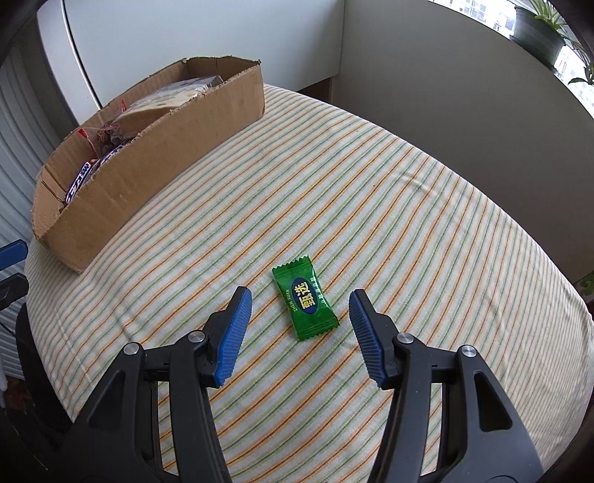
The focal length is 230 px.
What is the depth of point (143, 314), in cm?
11.6
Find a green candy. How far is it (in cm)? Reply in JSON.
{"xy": [312, 314], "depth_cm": 11.6}
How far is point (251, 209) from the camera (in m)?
0.157
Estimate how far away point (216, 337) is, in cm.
7.3
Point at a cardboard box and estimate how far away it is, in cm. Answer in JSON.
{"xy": [223, 108], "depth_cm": 16.8}
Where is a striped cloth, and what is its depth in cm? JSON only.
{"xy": [316, 181], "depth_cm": 16.8}
